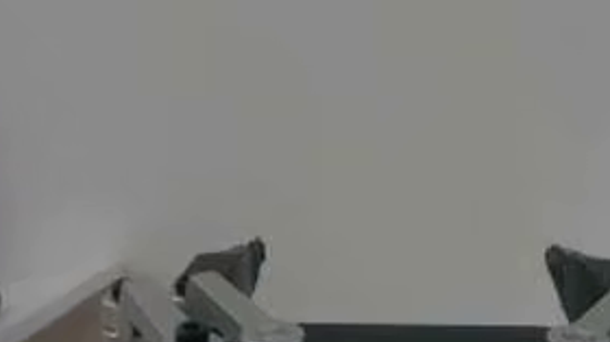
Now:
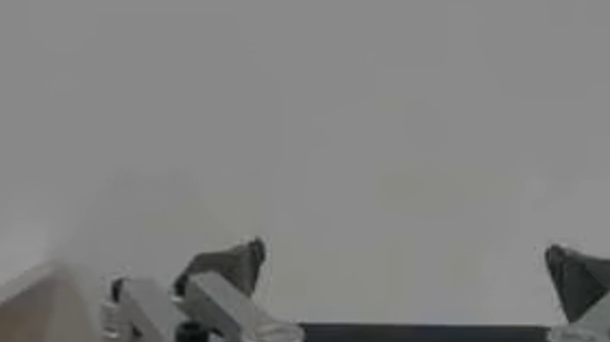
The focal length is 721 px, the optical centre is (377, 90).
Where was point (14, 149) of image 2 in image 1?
[81, 157]
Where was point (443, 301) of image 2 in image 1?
[499, 301]
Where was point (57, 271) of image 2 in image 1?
[125, 273]
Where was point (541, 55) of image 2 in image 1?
[593, 57]
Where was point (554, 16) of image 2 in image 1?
[605, 18]
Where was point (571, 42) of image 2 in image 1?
out of view
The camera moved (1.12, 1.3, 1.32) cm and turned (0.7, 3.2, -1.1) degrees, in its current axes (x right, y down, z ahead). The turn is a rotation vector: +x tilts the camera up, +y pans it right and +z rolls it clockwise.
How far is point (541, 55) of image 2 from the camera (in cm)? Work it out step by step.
Match in image 1: (593, 57)
Lens distortion: small
Corrected for the turn = (593, 57) rotated by (-0.7, -3.2, 1.1) degrees = (550, 70)
Shift in y = 70 − 55 = 15 px
Pixels from centre = 70 − 90 = -20 px
Depth = (focal length × move down − pixels from centre × move ahead) ÷ shift = (721 × 1.3 − (-20) × 1.32) ÷ 15 = (937.3 − (-26.4)) ÷ 15 = 963.7 ÷ 15 = 64.2 cm
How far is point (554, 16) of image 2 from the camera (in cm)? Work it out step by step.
Match in image 1: (605, 18)
Lens distortion: small
Corrected for the turn = (605, 18) rotated by (-0.7, -3.2, 1.1) degrees = (562, 32)
Shift in y = 32 − 16 = 16 px
Pixels from centre = 32 − 90 = -58 px
Depth = (focal length × move down − pixels from centre × move ahead) ÷ shift = (721 × 1.3 − (-58) × 1.32) ÷ 16 = (937.3 − (-76.56)) ÷ 16 = 1013.86 ÷ 16 = 63.4 cm
